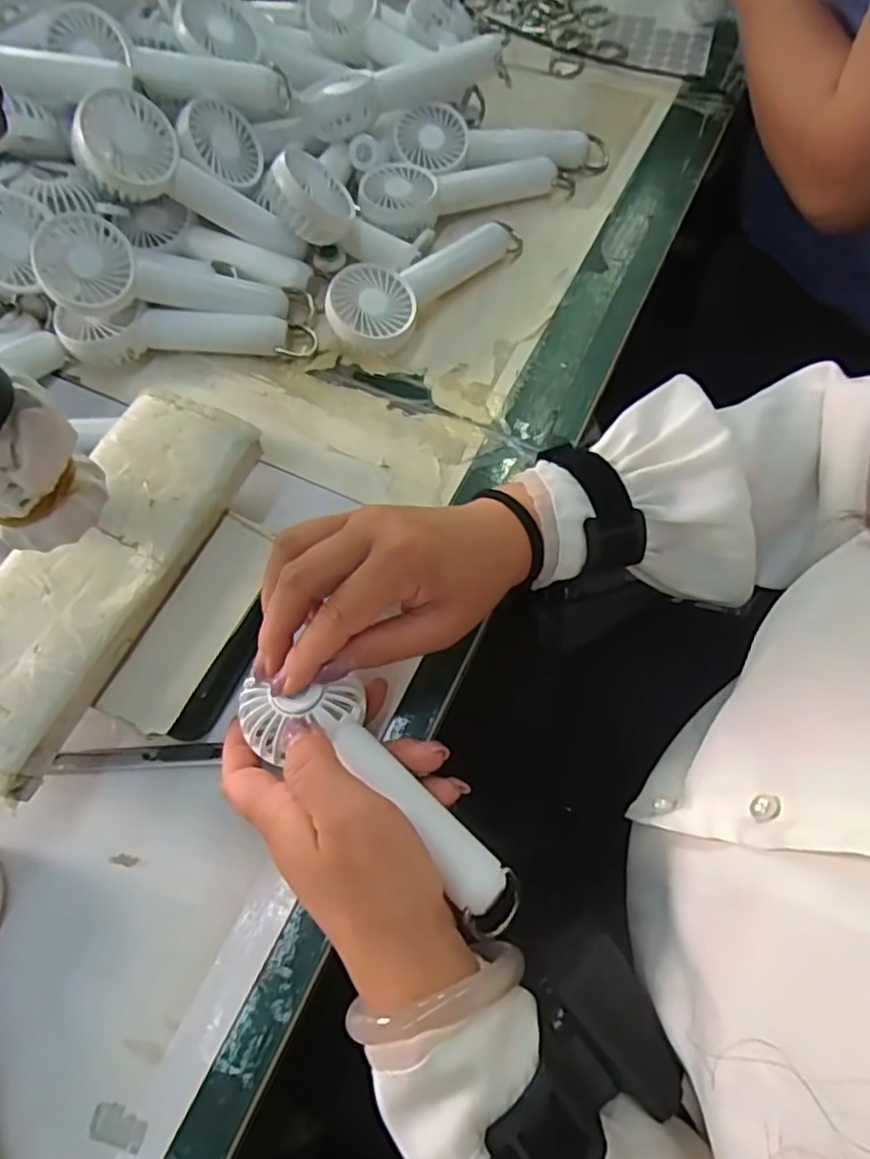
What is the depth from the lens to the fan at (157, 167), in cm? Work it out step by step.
Edges: (108, 88), (298, 259)
Physical size parallel to the image plane ≈ 17.0 cm
Size in the image = √((298 − 108)² + (259 − 88)²) = 256 px
Focal length ≈ 650 px
Depth = focal length × physical size / size in the image = 650 × 17.0 / 256 = 43.2 cm
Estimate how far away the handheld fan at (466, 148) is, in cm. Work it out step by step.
Edges: (391, 142), (602, 142)
Physical size parallel to the image plane ≈ 16.1 cm
Size in the image = 602 − 391 = 211 px
Depth = focal length × physical size / size in the image = 650 × 16.1 / 211 = 49.6 cm
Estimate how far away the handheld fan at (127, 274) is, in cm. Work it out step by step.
Edges: (44, 222), (286, 319)
Physical size parallel to the image plane ≈ 16.8 cm
Size in the image = √((286 − 44)² + (319 − 222)²) = 261 px
Depth = focal length × physical size / size in the image = 650 × 16.8 / 261 = 41.8 cm
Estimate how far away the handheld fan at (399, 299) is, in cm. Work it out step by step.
Edges: (345, 346), (501, 222)
Physical size parallel to the image plane ≈ 13.5 cm
Size in the image = √((501 − 345)² + (346 − 222)²) = 199 px
Depth = focal length × physical size / size in the image = 650 × 13.5 / 199 = 44.1 cm
